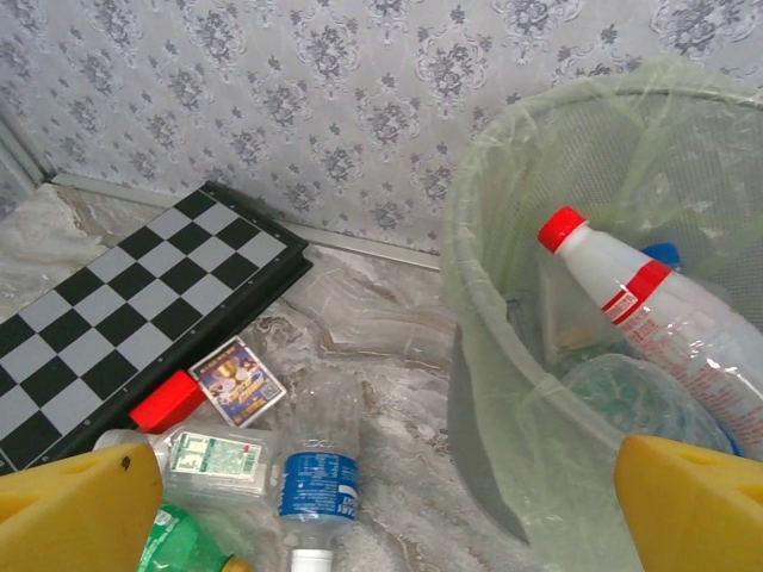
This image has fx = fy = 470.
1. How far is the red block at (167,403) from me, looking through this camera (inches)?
17.1 inches
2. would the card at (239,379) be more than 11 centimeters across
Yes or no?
no
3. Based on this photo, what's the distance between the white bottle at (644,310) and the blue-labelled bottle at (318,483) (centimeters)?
26.1 centimeters
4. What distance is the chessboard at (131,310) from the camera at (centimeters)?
48.4 centimeters
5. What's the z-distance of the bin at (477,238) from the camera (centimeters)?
22.0 centimeters
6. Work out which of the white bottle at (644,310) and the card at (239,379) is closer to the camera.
the white bottle
